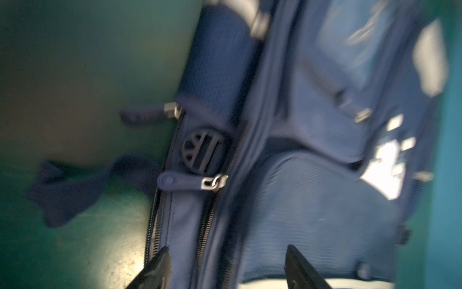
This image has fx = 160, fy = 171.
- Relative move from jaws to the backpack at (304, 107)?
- 5.5 cm right, 6.1 cm up and 5.7 cm forward.
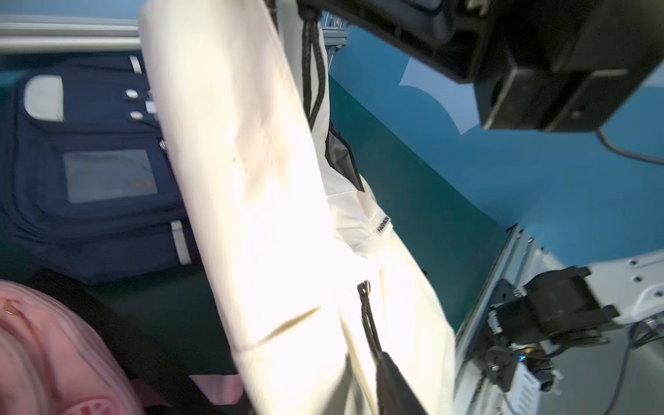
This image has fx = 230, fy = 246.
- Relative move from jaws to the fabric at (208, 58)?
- 3.5 cm left, 9.6 cm up and 1.7 cm forward.
